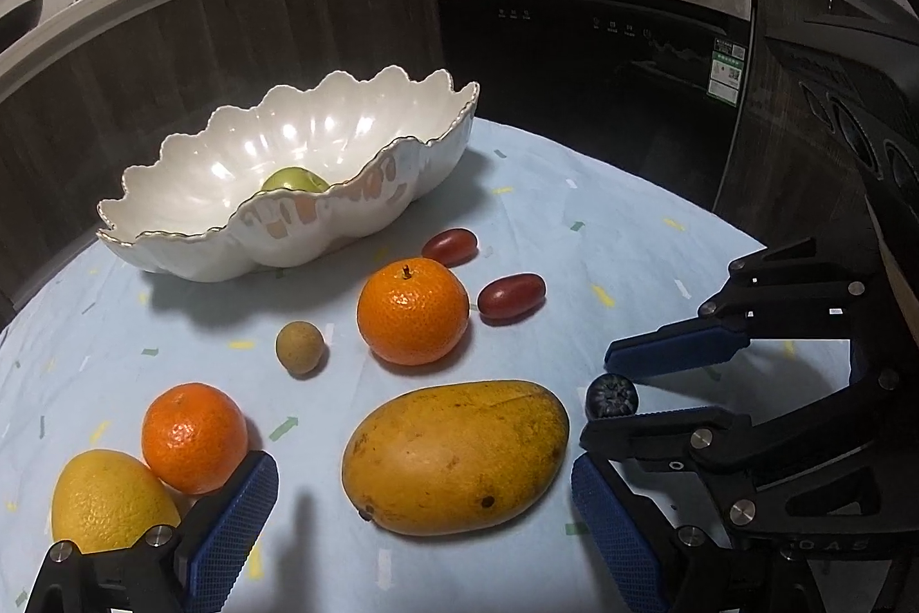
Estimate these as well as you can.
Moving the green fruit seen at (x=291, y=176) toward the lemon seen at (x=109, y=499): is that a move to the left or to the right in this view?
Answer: left
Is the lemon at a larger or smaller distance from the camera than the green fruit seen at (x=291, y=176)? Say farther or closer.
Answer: closer
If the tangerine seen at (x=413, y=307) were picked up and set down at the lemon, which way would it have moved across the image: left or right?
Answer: left
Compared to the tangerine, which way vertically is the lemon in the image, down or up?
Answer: down
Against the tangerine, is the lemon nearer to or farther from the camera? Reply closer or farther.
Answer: closer
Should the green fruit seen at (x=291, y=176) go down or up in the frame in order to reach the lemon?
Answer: down
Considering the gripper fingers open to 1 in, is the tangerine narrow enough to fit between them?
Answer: no
